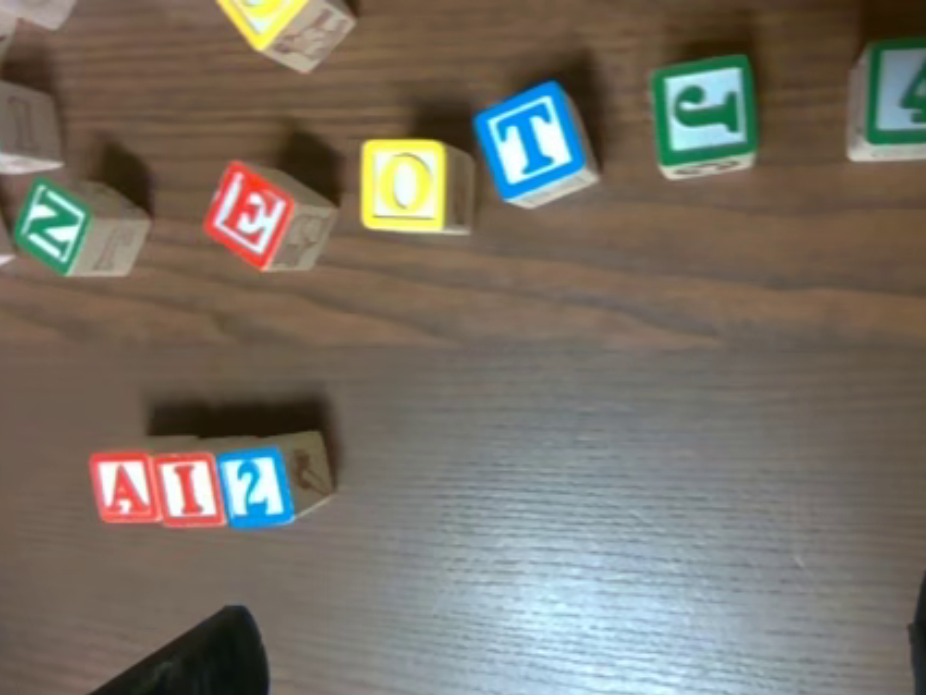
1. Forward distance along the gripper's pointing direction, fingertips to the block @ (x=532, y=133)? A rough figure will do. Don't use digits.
seventeen centimetres
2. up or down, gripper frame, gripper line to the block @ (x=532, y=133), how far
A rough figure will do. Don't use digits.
up: five centimetres
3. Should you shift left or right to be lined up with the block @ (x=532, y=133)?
left
